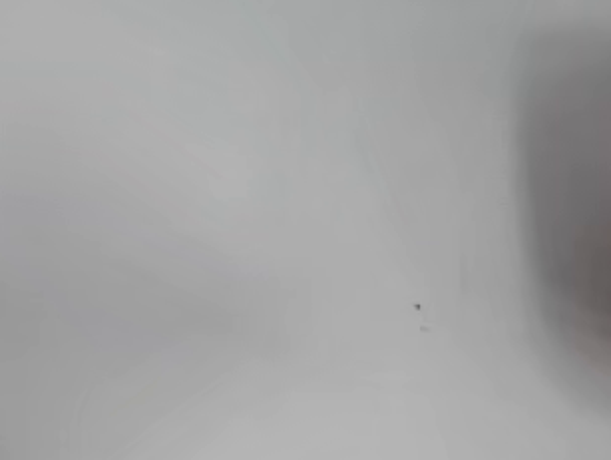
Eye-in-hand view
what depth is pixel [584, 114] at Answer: ~55.1 cm
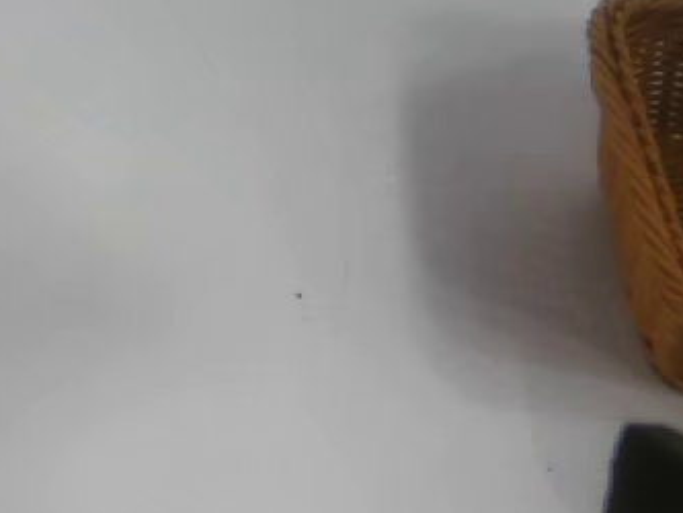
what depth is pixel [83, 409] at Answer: ~41.5 cm
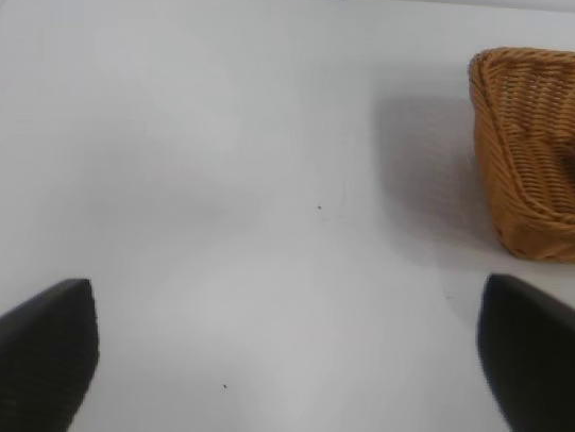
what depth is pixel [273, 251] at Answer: ~43.7 cm
